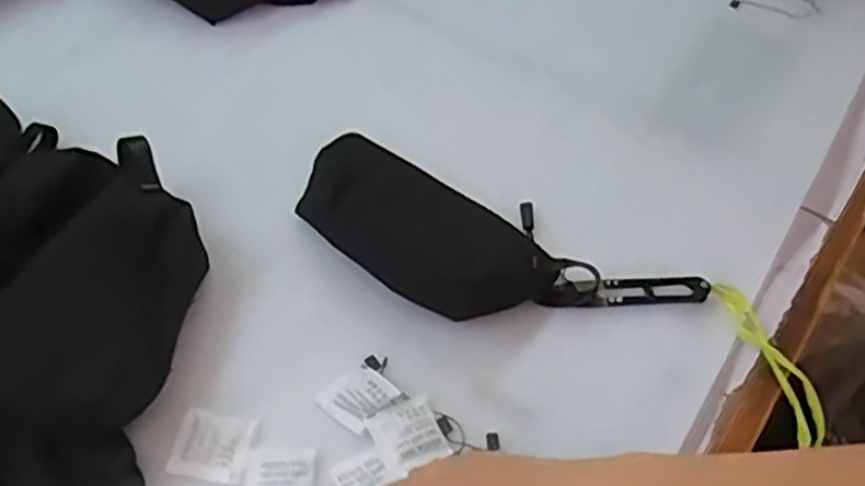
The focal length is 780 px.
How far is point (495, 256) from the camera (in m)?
0.515
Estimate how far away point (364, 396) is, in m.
0.468
